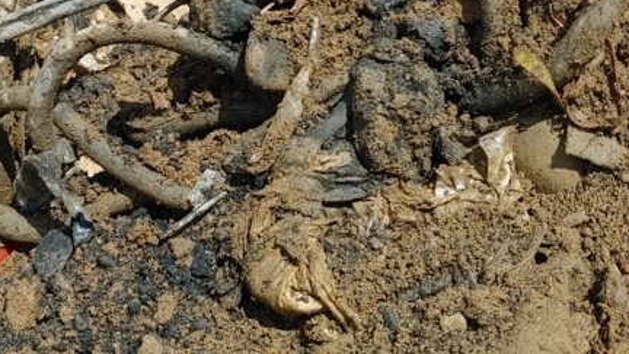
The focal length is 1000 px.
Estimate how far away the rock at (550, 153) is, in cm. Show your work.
Edge pixels: (525, 127), (562, 193)
Physical size ≈ 17.8 cm
Size in pixels = √((562 - 525)² + (193 - 127)²) = 76 px
Distance = focal length × physical size / size in pixels = 1000 × 17.8 / 76 = 234.2 cm
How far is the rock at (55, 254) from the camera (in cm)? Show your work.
Edge pixels: (69, 235), (36, 273)
Physical size ≈ 13.0 cm
Size in pixels = √((69 - 36)² + (273 - 235)²) = 50 px
Distance = focal length × physical size / size in pixels = 1000 × 13.0 / 50 = 260.0 cm
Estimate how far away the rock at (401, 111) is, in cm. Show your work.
Edge pixels: (398, 57), (398, 178)
Physical size ≈ 30.0 cm
Size in pixels = 178 - 57 = 121 px
Distance = focal length × physical size / size in pixels = 1000 × 30.0 / 121 = 247.9 cm
